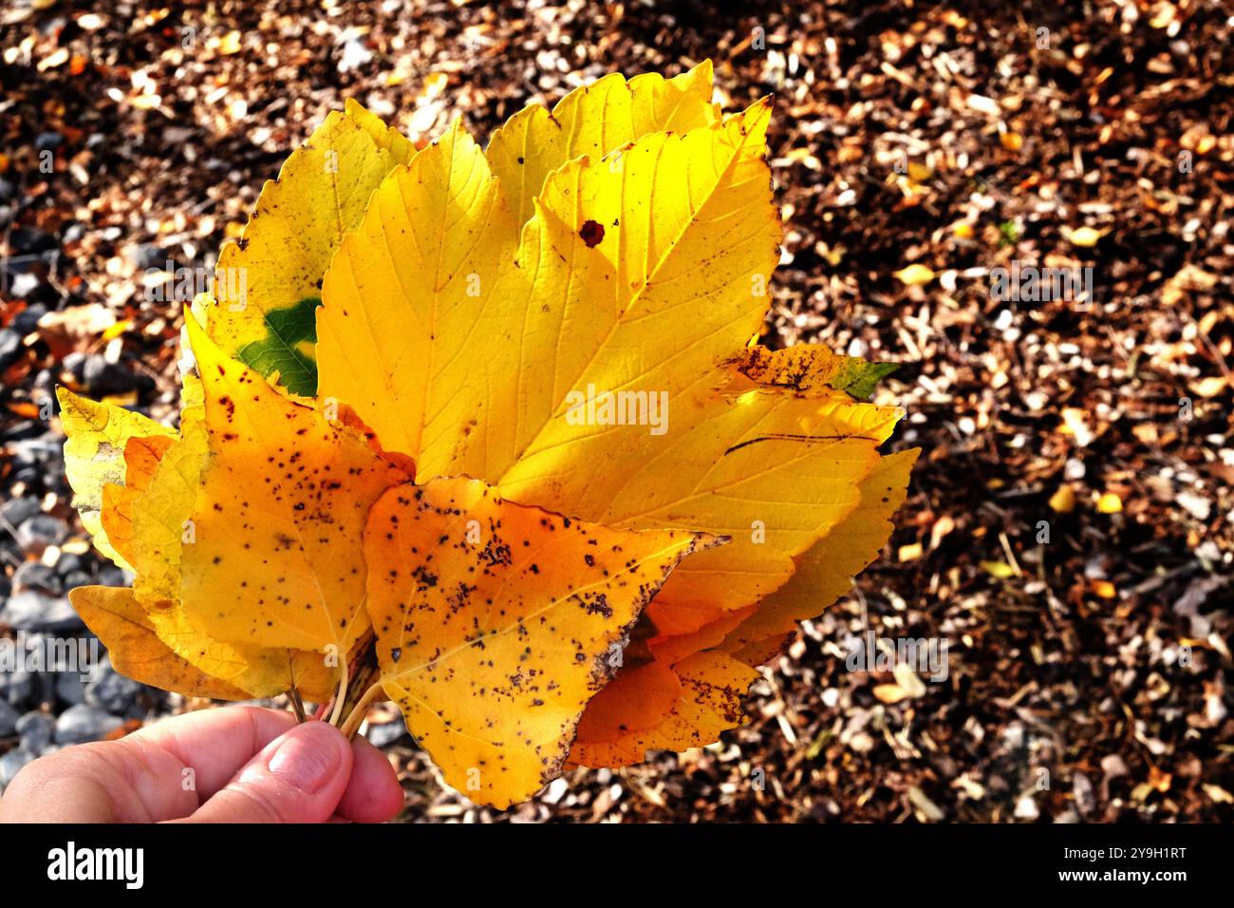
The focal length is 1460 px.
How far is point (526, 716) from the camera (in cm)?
33.5
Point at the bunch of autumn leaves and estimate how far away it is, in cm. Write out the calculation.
Pixel: (480, 454)
Edge pixels: (73, 595), (875, 367)
Size in pixels = sqrt((875 - 73)^2 + (595 - 367)^2) = 834 px
True size ≈ 19.5 cm
Distance = focal length * true size / size in pixels = 1460 * 19.5 / 834 = 34.1 cm
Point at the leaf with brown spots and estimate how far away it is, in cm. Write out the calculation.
Pixel: (501, 624)
Edge pixels: (476, 800), (521, 505)
Size in pixels = sqrt((521 - 476)^2 + (800 - 505)^2) = 298 px
True size ≈ 6.8 cm
Distance = focal length * true size / size in pixels = 1460 * 6.8 / 298 = 33.3 cm
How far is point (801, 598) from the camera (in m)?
0.37
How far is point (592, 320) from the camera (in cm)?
33.7
